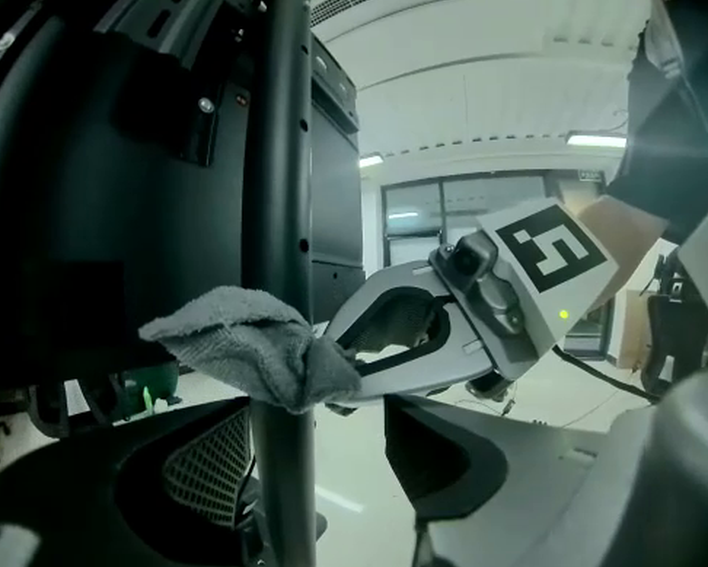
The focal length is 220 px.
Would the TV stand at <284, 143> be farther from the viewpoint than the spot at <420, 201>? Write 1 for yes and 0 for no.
0
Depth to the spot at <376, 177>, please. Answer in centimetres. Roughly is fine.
359 cm from the camera.
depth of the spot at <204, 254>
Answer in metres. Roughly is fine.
Somewhere near 0.17 m.
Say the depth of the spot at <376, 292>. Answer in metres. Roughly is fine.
Around 0.16 m.
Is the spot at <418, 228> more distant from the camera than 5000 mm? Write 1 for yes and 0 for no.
0
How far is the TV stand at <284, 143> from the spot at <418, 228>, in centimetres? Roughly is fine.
~366 cm
